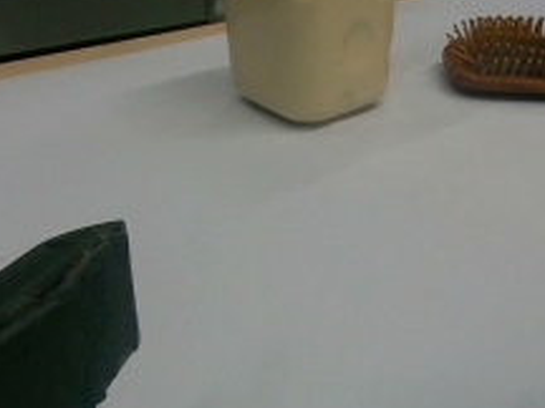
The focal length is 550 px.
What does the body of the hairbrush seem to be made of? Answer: Brown wood
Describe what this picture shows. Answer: A cream-colored container with rounded corners and a brown bristle hairbrush sit on a pale surface, with a dark gripper finger at the lower left.
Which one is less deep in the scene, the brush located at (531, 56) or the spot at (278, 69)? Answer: The spot at (278, 69).
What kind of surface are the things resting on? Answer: A smooth, whitish-grey flat surface
